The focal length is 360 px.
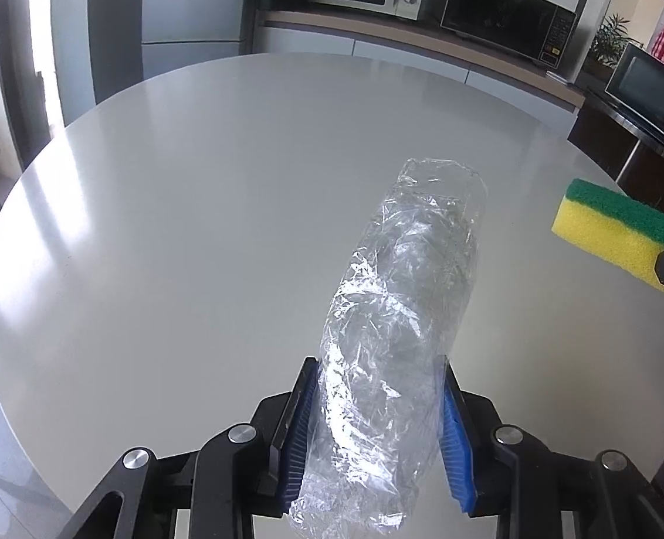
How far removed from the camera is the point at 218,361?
17.8 cm

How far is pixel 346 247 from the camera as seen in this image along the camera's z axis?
24.6 centimetres

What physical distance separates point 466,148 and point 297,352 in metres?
0.32

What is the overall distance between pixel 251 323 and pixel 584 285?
261mm

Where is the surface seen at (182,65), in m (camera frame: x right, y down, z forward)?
(-0.622, -0.810, 1.189)

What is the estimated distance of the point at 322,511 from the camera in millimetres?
106

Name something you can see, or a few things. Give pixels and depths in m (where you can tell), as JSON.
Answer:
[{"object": "round white table", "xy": [182, 221], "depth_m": 0.249}, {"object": "crumpled clear plastic wrapper", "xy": [399, 327]}, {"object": "sponge", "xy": [622, 234], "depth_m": 0.131}]

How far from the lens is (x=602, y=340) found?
0.682ft

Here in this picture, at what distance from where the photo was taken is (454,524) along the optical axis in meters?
0.13

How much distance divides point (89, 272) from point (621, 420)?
14.48 inches

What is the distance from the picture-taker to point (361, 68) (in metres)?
0.58

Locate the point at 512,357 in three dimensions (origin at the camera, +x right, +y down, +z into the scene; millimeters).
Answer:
(109, 54, 194)

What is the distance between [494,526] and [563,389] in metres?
0.10

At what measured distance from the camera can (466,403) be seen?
0.09 metres

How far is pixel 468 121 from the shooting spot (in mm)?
453

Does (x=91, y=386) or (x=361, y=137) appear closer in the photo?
(x=91, y=386)

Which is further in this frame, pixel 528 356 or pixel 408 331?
pixel 528 356

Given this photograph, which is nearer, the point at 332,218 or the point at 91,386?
the point at 91,386
